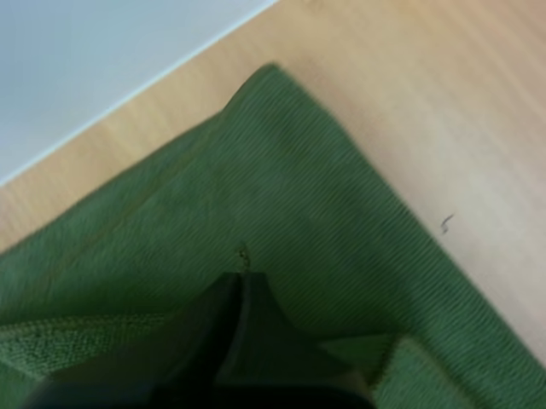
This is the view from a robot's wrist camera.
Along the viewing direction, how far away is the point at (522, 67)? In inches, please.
6.4 inches
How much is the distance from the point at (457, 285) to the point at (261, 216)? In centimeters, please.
9.6 centimeters
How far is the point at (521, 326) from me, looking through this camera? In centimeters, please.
14.7 centimeters
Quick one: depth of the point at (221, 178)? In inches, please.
6.4 inches
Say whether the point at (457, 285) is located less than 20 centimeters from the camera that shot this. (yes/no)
Yes
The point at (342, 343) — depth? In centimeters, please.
14.8 centimeters
